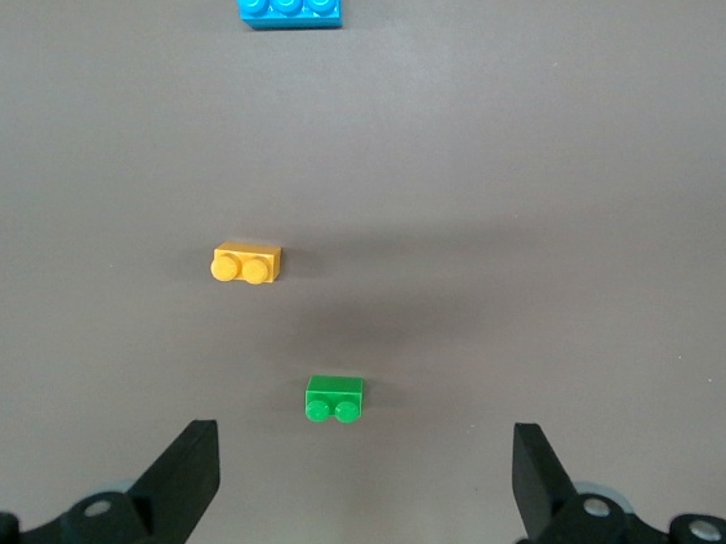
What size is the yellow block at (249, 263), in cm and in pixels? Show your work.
True span ≈ 6.6 cm
Opposite edges: (213, 260), (279, 266)
Span in the image = √((279 − 213)² + (266 − 260)²) = 66 px
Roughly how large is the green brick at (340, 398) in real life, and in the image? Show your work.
True span ≈ 6.2 cm
Opposite edges: (306, 397), (361, 400)
Span in the image = √((361 − 306)² + (400 − 397)²) = 55 px
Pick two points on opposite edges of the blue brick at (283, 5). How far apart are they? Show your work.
True span ≈ 9.3 cm
Opposite edges: (239, 5), (339, 5)
Span in the image = 339 − 239 = 100 px
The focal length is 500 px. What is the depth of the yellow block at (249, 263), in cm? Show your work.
Depth = focal length × true span ÷ span in the image = 500 × 6.6 ÷ 66 = 50.0 cm
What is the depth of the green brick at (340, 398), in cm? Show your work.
Depth = focal length × true span ÷ span in the image = 500 × 6.2 ÷ 55 = 56.4 cm
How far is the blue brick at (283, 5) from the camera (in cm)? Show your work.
Depth = focal length × true span ÷ span in the image = 500 × 9.3 ÷ 100 = 46.5 cm
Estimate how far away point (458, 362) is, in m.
0.600
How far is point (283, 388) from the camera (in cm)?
59.8
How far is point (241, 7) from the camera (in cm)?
46.1
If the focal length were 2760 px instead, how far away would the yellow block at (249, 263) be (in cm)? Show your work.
Depth = focal length × true span ÷ span in the image = 2760 × 6.6 ÷ 66 = 276.0 cm
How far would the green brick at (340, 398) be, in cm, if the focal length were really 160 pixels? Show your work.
Depth = focal length × true span ÷ span in the image = 160 × 6.2 ÷ 55 = 18.0 cm
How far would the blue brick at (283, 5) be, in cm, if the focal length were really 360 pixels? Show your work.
Depth = focal length × true span ÷ span in the image = 360 × 9.3 ÷ 100 = 33.5 cm
